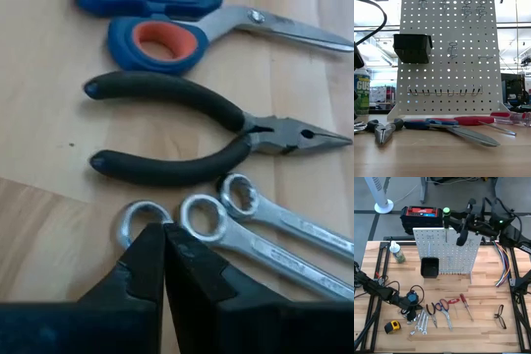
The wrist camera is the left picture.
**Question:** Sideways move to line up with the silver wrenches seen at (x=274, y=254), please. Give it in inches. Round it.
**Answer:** Close to 2 inches right.

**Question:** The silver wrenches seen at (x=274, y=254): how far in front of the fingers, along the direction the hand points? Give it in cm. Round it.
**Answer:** Estimated 2 centimeters.

